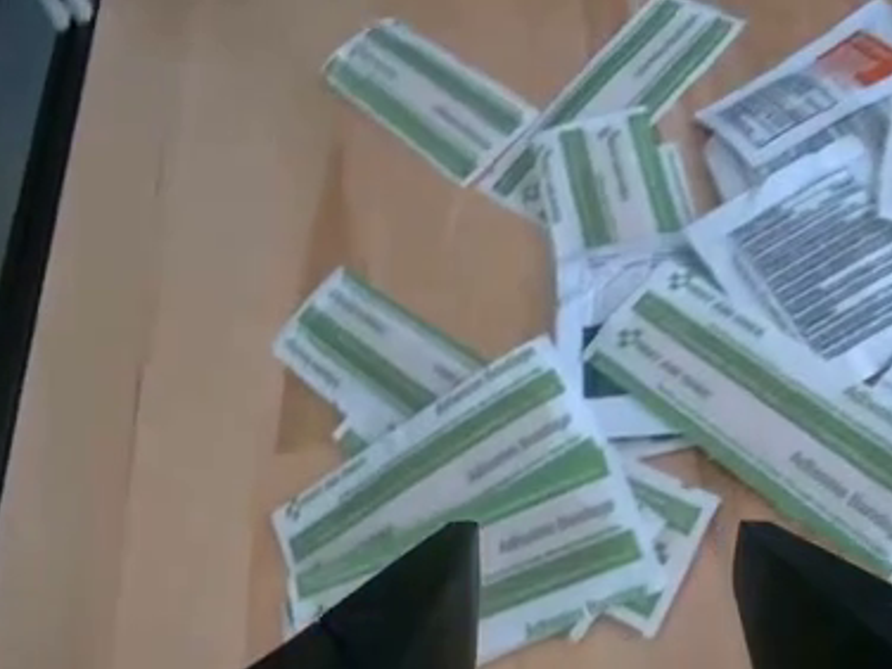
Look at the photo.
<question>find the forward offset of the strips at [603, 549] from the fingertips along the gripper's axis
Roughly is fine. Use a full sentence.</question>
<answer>Counting only the direction the gripper points, the strips at [603, 549] is ahead of the jaw tips by 2 inches.</answer>
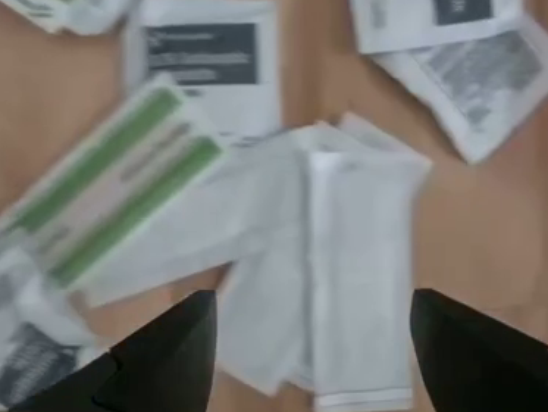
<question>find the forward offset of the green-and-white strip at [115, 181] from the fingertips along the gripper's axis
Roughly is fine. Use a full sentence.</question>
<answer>Counting only the direction the gripper points, the green-and-white strip at [115, 181] is ahead of the jaw tips by 2 inches.</answer>
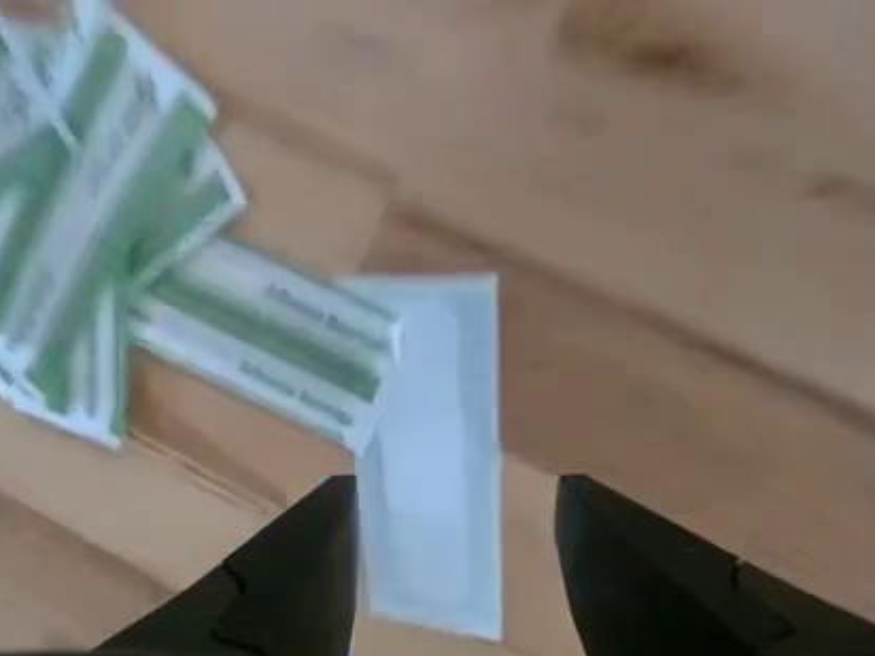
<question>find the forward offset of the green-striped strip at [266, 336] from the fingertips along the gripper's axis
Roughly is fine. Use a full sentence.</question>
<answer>Counting only the direction the gripper points, the green-striped strip at [266, 336] is ahead of the jaw tips by 2 inches.</answer>
